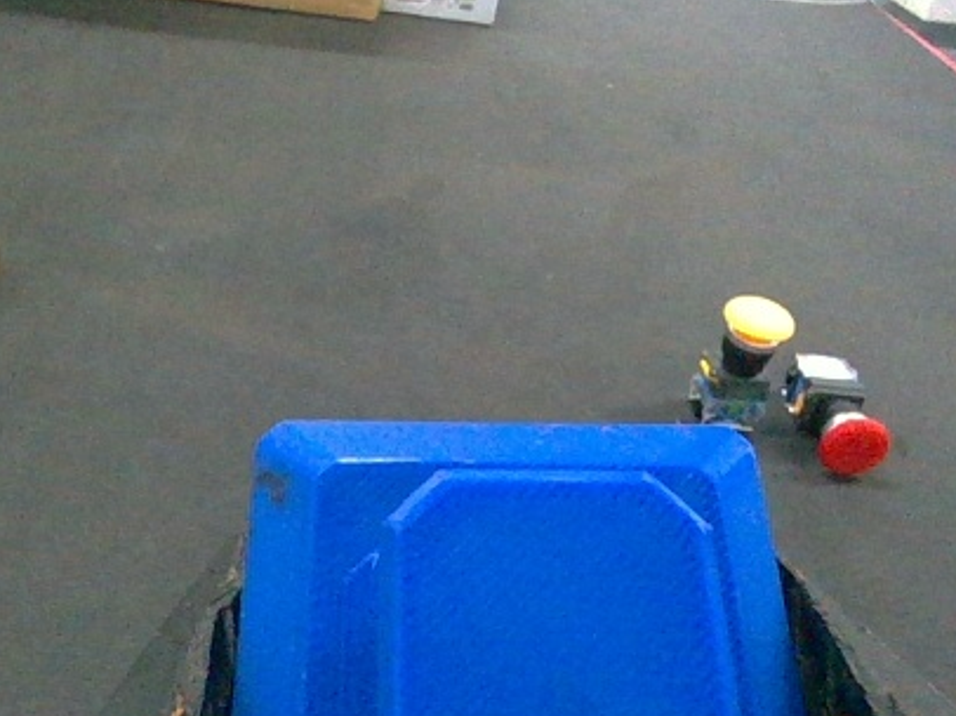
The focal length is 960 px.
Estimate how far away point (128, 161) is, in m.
0.79
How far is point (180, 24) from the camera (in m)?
1.06
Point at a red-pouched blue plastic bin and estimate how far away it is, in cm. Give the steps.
Pixel: (519, 679)
Endpoints: (239, 659), (792, 659)
Apparent size = 792 - 239 = 553 px
Actual size ~ 4.6 cm
Distance from the camera = focal length * actual size / apparent size = 960 * 4.6 / 553 = 8.0 cm
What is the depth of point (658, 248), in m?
0.76
